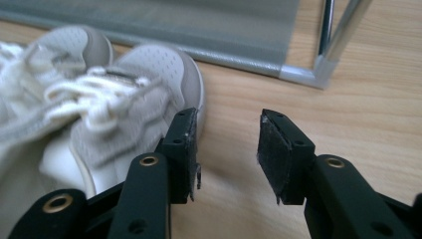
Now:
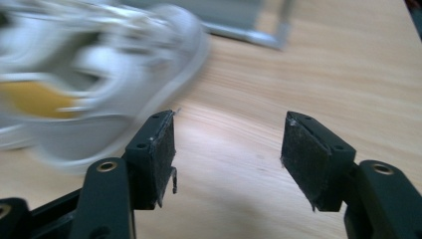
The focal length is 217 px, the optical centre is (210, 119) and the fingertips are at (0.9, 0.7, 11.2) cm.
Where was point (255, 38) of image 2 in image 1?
[288, 74]
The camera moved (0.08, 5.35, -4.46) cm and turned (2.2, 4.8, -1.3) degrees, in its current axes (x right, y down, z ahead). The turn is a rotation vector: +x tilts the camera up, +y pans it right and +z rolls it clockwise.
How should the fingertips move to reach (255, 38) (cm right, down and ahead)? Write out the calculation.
In image 1: (288, 74)
Lens distortion: small
Corrected for the turn = (288, 74) rotated by (-2.2, -4.8, 1.3) degrees = (268, 85)
Parallax in y = 85 - 38 = 47 px
Pixels from centre = 85 - 119 = -34 px
Depth = (focal length · move down - pixels from centre · move ahead) / parallax = (217 · 5.35 - (-34) · (-4.46)) / 47 = (1160.95 - 151.64) / 47 = 1009.31 / 47 = 21.5 cm
Right of the camera = (x - centre x) · depth / focal length = (255 - 210) · 21.5 / 217 = 4.5 cm
Down from the camera = (y - centre y) · depth / focal length = (38 - 119) · 21.5 / 217 = -8.0 cm
Offset = (right, down, depth) - fingertips = (4.5, -8.0, 21.5) - (0.9, 0.7, 11.2) = (3.6, -8.7, 10.3) cm
Between the fingers? no
